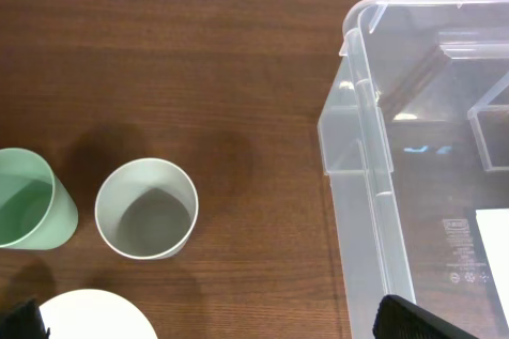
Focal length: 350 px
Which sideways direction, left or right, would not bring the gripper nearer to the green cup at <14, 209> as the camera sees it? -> right
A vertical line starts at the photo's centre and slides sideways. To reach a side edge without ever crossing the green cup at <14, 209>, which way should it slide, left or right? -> right
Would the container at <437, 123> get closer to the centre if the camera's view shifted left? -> no
